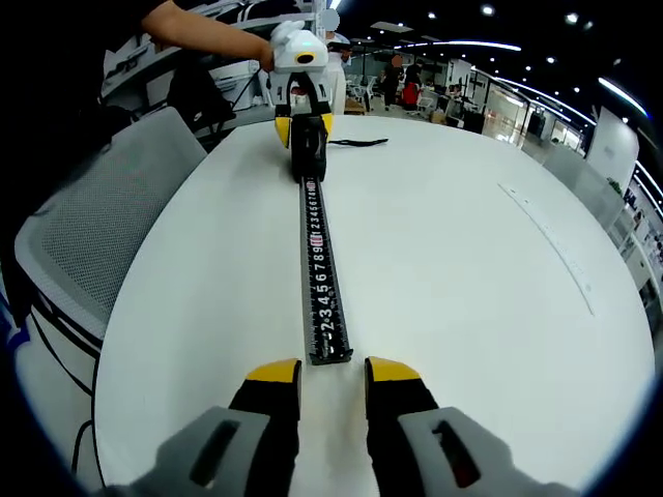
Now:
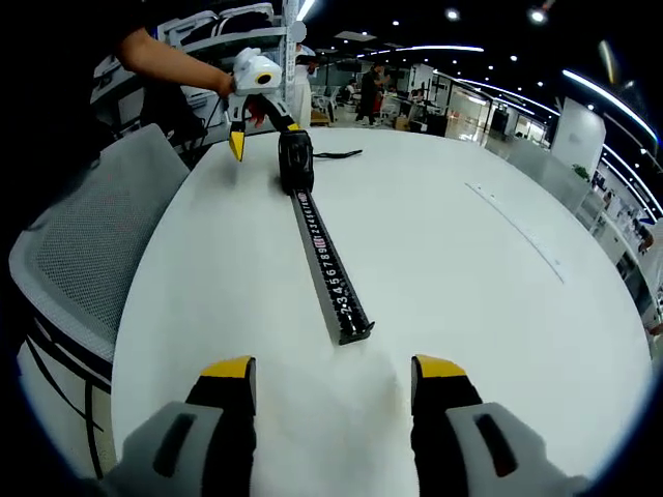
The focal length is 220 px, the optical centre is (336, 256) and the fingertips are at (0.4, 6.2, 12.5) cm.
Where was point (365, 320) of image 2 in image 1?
[345, 343]
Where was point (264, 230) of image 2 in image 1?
[264, 220]
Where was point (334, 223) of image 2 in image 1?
[339, 215]
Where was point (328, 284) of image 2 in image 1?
[314, 291]
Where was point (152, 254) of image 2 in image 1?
[154, 240]
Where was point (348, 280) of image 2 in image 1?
[338, 289]
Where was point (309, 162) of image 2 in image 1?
[320, 148]
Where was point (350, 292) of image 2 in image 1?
[337, 305]
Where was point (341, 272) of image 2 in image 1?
[332, 279]
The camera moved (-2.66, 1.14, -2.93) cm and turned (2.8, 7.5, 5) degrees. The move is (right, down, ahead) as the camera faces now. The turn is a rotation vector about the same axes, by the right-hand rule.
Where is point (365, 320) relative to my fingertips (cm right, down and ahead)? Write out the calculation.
Same point in image 1: (345, 343)
Lens distortion: small
Corrected for the turn = (345, 343) rotated by (-2.8, -7.5, -5) degrees = (324, 356)
Parallax in x = 324 - 365 = -41 px
Pixels from centre = 324 - 336 = -12 px
Depth = (focal length * move right - pixels from centre * move ahead) / parallax = (220 * (-2.66) - (-12) * (-2.93)) / (-41) = (-585.2 - 35.16) / (-41) = -620.36 / (-41) = 15.1 cm
Right of the camera ~ 2.1 cm
Down from the camera ~ 4.6 cm
From the fingertips = (right, down, depth) - fingertips = (2.1, 4.6, 15.1) - (0.4, 6.2, 12.5) = (1.7, -1.6, 2.6) cm
Between the fingers? no
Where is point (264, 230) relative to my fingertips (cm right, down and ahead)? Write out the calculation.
Same point in image 1: (264, 220)
Lens distortion: small
Corrected for the turn = (264, 220) rotated by (-2.8, -7.5, -5) degrees = (228, 237)
Parallax in x = 228 - 264 = -36 px
Pixels from centre = 228 - 336 = -108 px
Depth = (focal length * move right - pixels from centre * move ahead) / parallax = (220 * (-2.66) - (-108) * (-2.93)) / (-36) = (-585.2 - 316.44) / (-36) = -901.64 / (-36) = 25.0 cm
Right of the camera ~ -8.5 cm
Down from the camera ~ -3.1 cm
From the fingertips = (right, down, depth) - fingertips = (-8.5, -3.1, 25.0) - (0.4, 6.2, 12.5) = (-8.9, -9.3, 12.5) cm
Between the fingers? no
